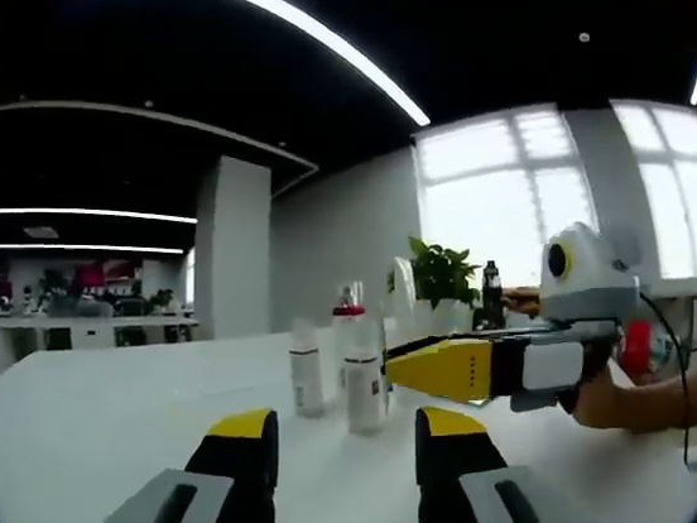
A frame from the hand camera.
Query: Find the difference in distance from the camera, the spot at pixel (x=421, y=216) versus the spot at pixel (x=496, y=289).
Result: 1.73 m
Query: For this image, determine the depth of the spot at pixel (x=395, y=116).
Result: 2.64 m
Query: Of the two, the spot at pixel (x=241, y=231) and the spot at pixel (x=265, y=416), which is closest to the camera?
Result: the spot at pixel (x=265, y=416)
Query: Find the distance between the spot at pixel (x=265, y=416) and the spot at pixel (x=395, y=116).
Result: 3.10 m
